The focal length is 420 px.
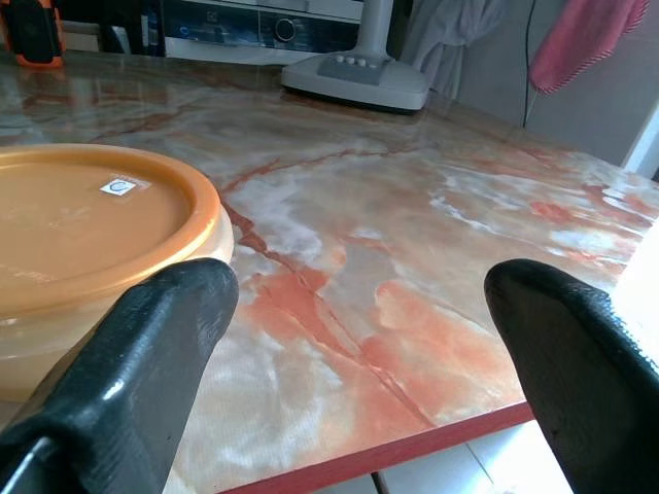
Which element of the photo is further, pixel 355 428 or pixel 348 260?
pixel 348 260

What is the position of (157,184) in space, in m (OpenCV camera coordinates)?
(-0.082, -0.027, 0.198)

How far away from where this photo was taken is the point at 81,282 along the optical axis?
0.397 ft

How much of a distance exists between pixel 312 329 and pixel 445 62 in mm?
957

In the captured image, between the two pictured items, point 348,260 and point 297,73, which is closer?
point 348,260

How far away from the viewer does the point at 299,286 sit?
0.761 ft

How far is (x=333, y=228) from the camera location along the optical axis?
29.5 centimetres

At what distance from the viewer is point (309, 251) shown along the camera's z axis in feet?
0.868

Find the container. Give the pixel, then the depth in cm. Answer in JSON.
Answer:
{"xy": [83, 237], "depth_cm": 15.7}

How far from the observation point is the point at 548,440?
3.18 inches

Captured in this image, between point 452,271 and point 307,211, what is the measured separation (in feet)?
0.376

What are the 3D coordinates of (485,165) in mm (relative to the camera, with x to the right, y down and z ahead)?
(181, -89, 475)

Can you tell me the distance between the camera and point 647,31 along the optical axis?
0.649 m

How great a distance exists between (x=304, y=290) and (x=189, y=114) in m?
0.347

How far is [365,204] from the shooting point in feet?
1.111

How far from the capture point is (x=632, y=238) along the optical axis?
1.164 ft

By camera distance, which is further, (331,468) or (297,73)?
(297,73)

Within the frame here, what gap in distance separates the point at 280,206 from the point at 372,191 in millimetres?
90
